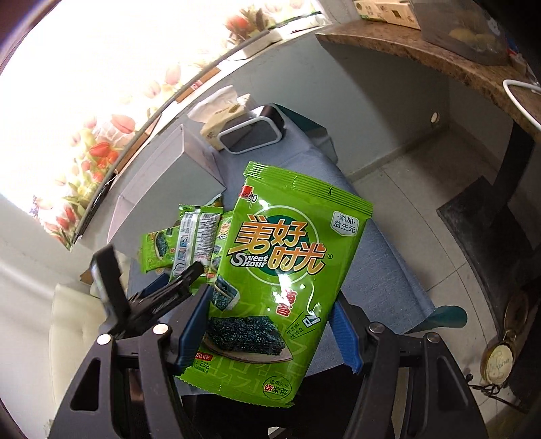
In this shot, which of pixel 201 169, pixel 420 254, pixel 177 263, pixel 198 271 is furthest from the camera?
pixel 420 254

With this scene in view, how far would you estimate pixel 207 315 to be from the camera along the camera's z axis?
0.096m

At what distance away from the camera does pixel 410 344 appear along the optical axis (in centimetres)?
6.1

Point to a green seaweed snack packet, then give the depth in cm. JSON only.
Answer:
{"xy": [287, 263], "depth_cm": 9.9}

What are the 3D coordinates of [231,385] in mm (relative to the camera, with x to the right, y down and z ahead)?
(-19, 81, 88)

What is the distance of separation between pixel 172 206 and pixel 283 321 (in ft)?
1.186

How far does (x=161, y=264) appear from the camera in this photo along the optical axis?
328 millimetres

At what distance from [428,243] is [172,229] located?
887 millimetres

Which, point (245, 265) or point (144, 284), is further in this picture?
point (144, 284)

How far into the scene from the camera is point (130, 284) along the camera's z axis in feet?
1.547

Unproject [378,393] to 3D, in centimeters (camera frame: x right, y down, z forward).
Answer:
(3.2, 4.6, 4.0)

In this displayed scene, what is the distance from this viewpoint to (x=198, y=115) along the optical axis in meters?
0.420

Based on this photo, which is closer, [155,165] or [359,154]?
[155,165]

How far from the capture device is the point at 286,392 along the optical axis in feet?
0.296

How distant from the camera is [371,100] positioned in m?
0.611

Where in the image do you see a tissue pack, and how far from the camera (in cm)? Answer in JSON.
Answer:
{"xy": [220, 115], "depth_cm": 42.4}

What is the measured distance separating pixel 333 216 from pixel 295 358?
75 mm

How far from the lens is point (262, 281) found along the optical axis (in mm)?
98

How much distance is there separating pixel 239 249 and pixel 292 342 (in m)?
0.054

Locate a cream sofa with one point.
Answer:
(74,334)
